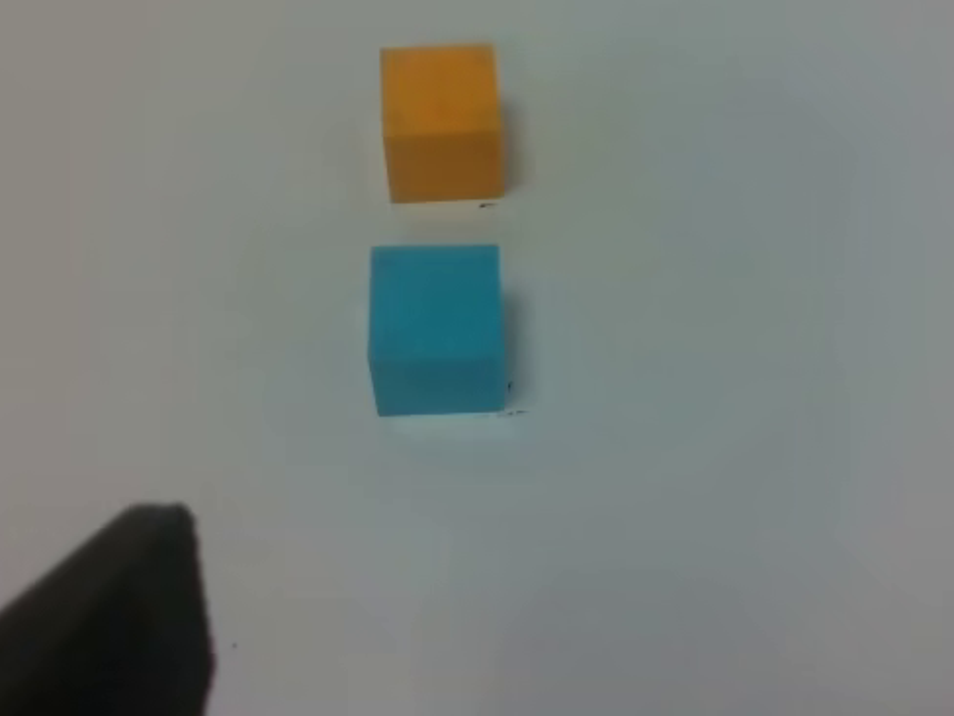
the orange block at <442, 100> forward distance from tips along the tool axis: 30.3 cm.
the blue block at <438, 319> range from camera: 36.0 cm.
